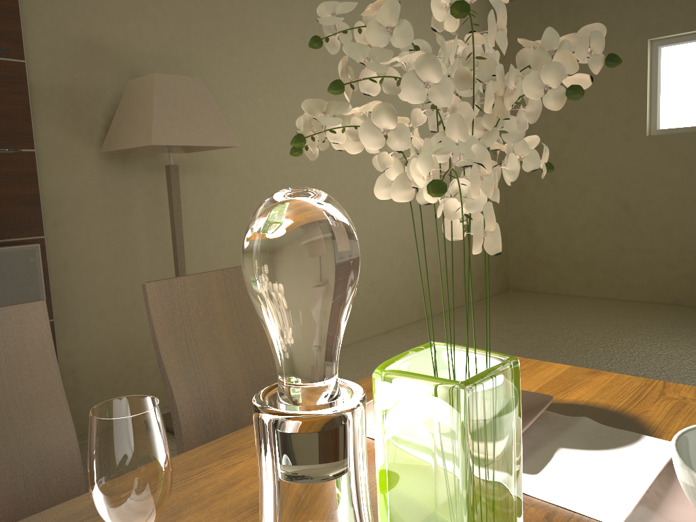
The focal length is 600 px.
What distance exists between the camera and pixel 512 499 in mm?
613

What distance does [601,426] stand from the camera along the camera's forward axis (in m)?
1.03

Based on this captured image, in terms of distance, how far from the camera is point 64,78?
2.95m

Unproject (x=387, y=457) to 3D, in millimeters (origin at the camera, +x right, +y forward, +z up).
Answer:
(40, 607, -198)

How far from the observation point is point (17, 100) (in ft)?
9.04

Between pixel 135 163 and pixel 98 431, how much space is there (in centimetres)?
294

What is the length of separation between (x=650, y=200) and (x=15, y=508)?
5.63 meters

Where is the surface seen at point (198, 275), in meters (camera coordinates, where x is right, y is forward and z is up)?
(-0.38, 1.52, -0.04)

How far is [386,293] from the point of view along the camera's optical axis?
4940 millimetres

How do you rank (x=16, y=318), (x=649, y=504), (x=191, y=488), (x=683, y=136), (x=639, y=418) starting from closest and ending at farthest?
(x=649, y=504) < (x=191, y=488) < (x=639, y=418) < (x=16, y=318) < (x=683, y=136)

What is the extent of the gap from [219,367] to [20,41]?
2.13 metres

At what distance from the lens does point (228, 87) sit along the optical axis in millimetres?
3669

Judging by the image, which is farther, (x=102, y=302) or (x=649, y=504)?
(x=102, y=302)

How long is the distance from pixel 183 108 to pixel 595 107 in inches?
169

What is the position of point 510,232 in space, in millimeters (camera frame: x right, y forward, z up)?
(1739, 6466, 303)

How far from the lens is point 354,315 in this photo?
465cm

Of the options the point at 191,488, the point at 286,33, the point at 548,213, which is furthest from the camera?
the point at 548,213

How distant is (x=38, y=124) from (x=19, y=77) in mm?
221

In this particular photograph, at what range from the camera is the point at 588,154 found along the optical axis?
581cm

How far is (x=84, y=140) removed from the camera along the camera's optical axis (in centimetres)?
303

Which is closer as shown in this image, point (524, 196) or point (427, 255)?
point (427, 255)

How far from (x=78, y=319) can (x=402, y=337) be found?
2514 millimetres
